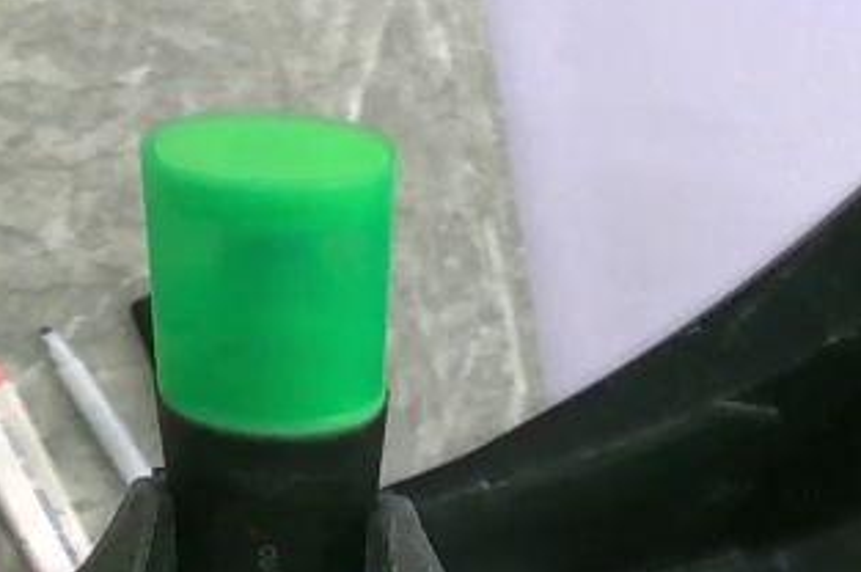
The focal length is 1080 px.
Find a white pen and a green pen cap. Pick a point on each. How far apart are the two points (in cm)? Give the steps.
White pen: at (67, 358), depth ≈ 35.2 cm
Green pen cap: at (268, 207), depth ≈ 10.9 cm
Gap across the image ≈ 8.1 cm
Depth gap = 35.2 - 10.9 = 24.3 cm
Distance = sqrt(gap across the image^2 + depth gap^2) = sqrt(8.1^2 + 24.3^2) = 25.6 cm
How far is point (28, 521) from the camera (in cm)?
32.7
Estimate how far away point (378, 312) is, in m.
0.12
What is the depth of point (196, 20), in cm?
43.2
